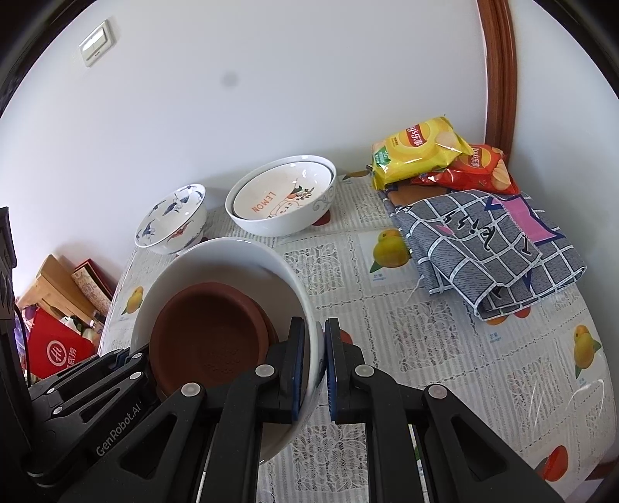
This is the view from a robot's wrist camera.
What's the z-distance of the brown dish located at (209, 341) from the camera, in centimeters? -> 12.5
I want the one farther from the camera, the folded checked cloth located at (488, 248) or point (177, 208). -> point (177, 208)
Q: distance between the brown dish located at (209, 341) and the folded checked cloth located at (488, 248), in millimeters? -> 322
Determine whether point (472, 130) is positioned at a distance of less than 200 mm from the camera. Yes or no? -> no
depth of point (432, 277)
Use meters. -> 0.256
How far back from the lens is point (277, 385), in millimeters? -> 74
